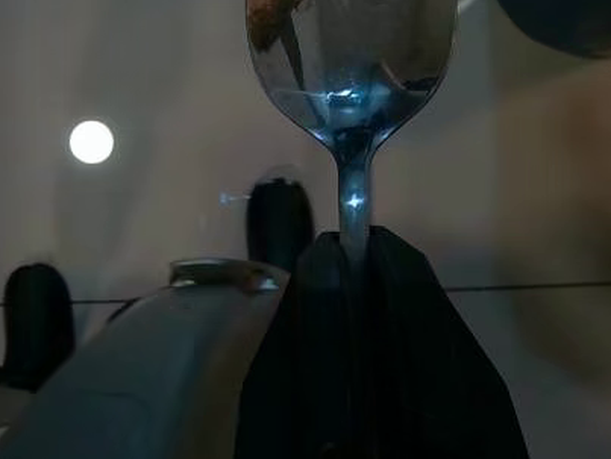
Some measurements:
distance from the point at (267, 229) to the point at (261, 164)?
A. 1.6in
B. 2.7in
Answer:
B.
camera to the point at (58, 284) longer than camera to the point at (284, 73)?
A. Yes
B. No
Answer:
A.
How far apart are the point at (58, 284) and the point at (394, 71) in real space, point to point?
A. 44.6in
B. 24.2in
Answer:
B.
